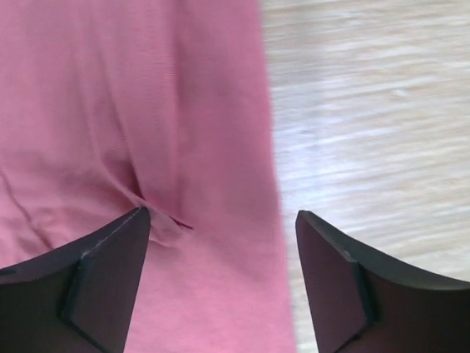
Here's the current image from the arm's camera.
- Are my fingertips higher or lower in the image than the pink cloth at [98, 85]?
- lower
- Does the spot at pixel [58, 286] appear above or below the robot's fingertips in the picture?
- below
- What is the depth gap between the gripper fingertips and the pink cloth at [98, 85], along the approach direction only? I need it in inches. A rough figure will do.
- approximately 2 in
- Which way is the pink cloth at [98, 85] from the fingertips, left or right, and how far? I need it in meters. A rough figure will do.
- left 0.06 m
